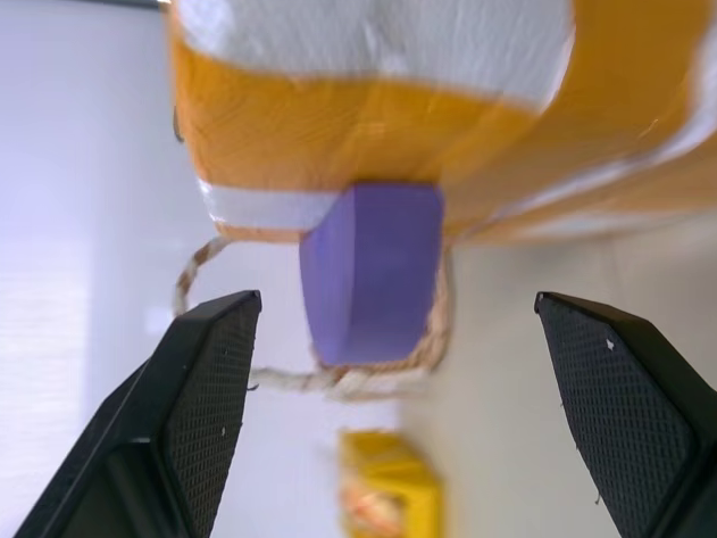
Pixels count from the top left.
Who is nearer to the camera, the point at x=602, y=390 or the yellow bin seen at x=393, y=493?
The point at x=602, y=390 sits closer.
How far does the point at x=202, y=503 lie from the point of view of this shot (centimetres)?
Maybe 6.9 centimetres.
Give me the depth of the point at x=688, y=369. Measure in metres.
About 0.068 metres from the camera.
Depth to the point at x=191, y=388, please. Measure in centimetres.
About 6.5 centimetres.
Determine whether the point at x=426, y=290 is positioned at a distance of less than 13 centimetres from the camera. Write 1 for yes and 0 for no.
1
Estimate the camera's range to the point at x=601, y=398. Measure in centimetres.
The depth is 8.0 centimetres.
